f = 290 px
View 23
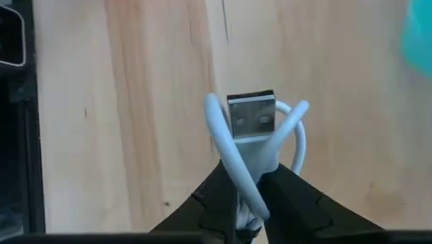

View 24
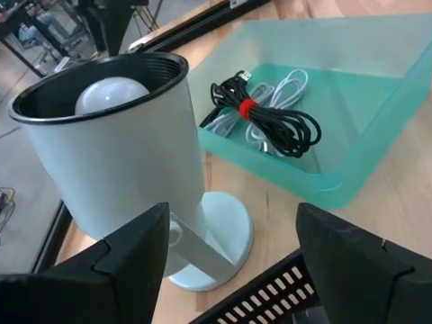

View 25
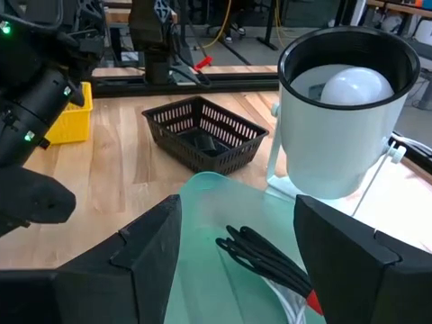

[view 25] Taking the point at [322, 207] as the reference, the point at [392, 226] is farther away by 26.2 centimeters.
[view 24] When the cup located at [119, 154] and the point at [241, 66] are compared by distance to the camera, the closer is the cup located at [119, 154].
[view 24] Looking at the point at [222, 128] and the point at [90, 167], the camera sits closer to the point at [90, 167].
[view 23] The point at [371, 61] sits 16.0 centimeters from the camera.
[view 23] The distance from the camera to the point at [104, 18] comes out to 21.9 centimeters.
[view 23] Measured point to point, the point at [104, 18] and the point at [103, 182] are 11.8 centimeters apart.
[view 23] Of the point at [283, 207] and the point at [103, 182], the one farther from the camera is the point at [103, 182].
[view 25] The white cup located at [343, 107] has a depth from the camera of 21.3 centimeters.
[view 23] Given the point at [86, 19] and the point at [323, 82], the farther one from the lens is the point at [86, 19].
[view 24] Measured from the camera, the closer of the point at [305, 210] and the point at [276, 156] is the point at [305, 210].
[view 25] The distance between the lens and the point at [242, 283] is 27.6 centimeters.
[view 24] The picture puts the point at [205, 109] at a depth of 42.0 centimeters.
